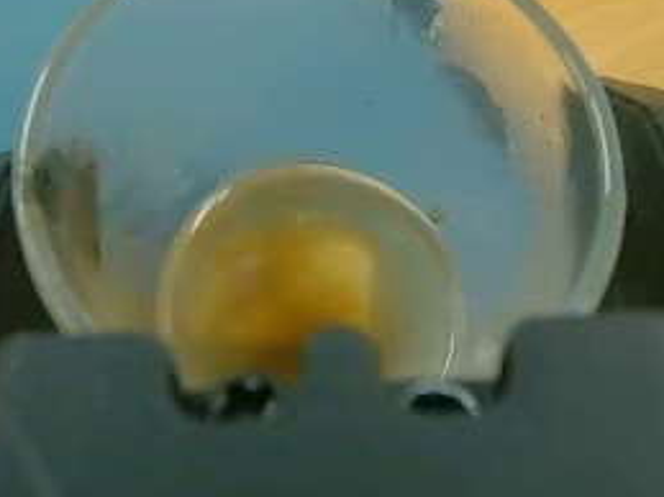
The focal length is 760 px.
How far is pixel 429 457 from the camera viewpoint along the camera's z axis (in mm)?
51

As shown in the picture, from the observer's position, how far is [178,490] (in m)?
0.050

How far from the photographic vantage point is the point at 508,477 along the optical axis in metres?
0.050

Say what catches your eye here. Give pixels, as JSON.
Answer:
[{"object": "coffee", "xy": [293, 285]}, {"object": "glass", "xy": [321, 131]}]

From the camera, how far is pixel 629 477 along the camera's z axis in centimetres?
5.0

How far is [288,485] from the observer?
0.050 meters
